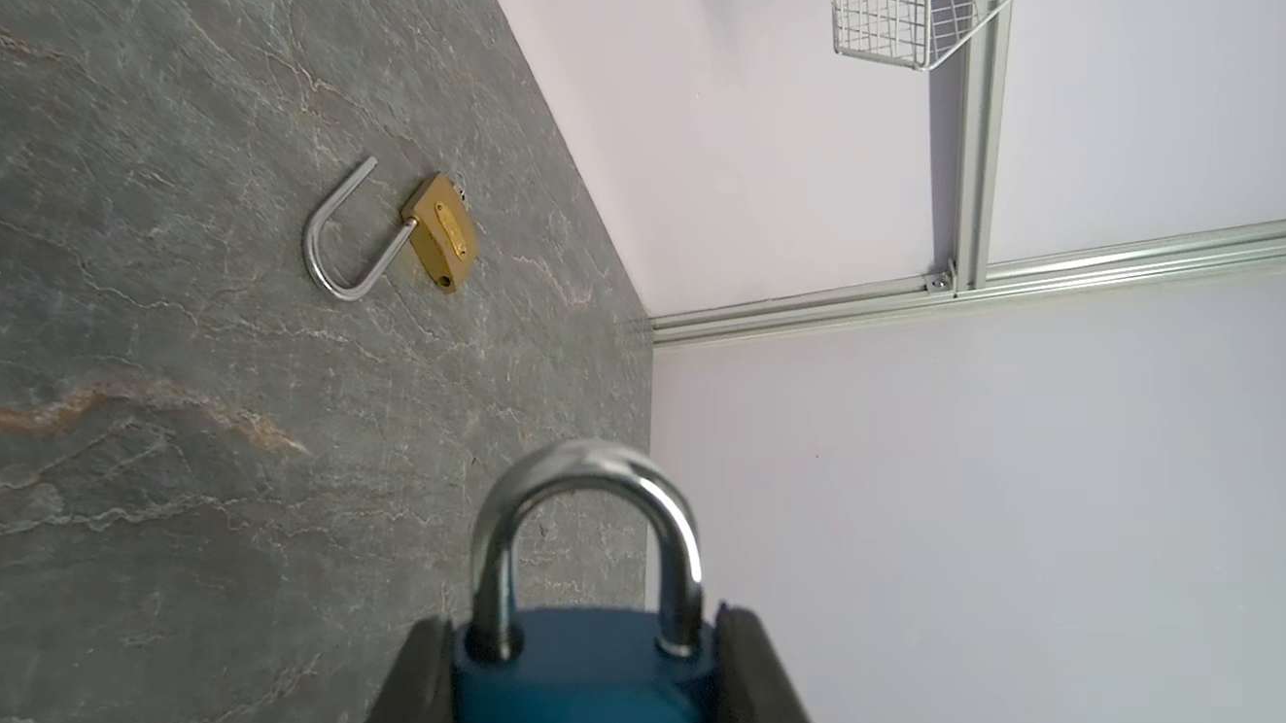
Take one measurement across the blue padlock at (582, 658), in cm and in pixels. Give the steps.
Actual size ≈ 3.4 cm
Opposite edges: (453, 658), (713, 658)
Size in pixels = 713 - 453 = 260 px
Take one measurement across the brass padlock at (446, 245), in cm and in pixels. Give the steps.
Actual size ≈ 6.0 cm
Opposite edges: (422, 184), (461, 281)
Size in pixels = √((461 - 422)² + (281 - 184)²) = 105 px
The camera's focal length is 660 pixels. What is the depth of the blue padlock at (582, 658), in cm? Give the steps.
Distance = focal length · actual size / size in pixels = 660 · 3.4 / 260 = 8.6 cm
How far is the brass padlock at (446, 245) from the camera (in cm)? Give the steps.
Distance = focal length · actual size / size in pixels = 660 · 6.0 / 105 = 37.7 cm
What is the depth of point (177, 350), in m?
0.241
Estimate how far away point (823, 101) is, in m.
0.657
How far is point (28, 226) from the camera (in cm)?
20.1
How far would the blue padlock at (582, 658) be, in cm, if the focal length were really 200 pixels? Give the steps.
Distance = focal length · actual size / size in pixels = 200 · 3.4 / 260 = 2.6 cm
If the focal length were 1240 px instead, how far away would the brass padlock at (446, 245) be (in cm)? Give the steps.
Distance = focal length · actual size / size in pixels = 1240 · 6.0 / 105 = 70.9 cm
